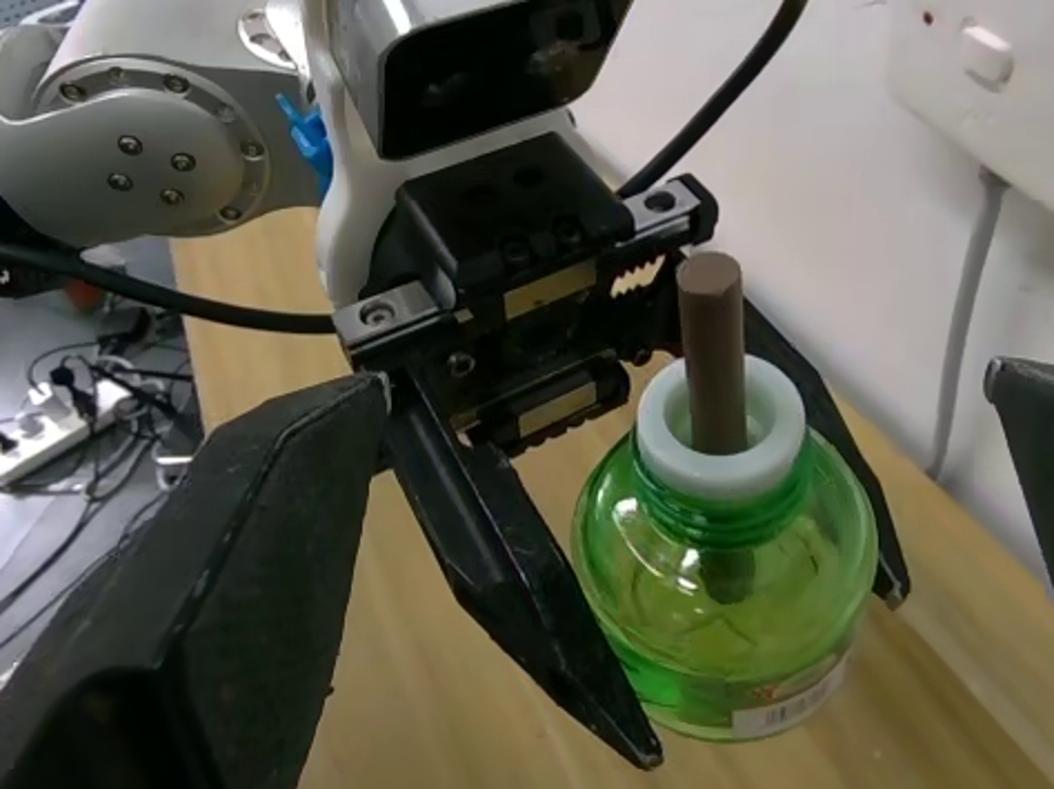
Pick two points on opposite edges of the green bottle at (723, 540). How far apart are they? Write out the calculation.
Real span ≈ 6.2 cm
Edges: (645, 393), (812, 707)
Span in pixels = sqrt((812 - 645)^2 + (707 - 393)^2) = 356 px
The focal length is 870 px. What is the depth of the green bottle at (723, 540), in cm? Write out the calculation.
Distance = focal length * real span / span in pixels = 870 * 6.2 / 356 = 15.2 cm
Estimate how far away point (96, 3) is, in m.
0.214
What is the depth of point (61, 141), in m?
0.207
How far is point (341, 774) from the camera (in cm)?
31.6
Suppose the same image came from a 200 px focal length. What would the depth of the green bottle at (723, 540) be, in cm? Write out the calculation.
Distance = focal length * real span / span in pixels = 200 * 6.2 / 356 = 3.5 cm
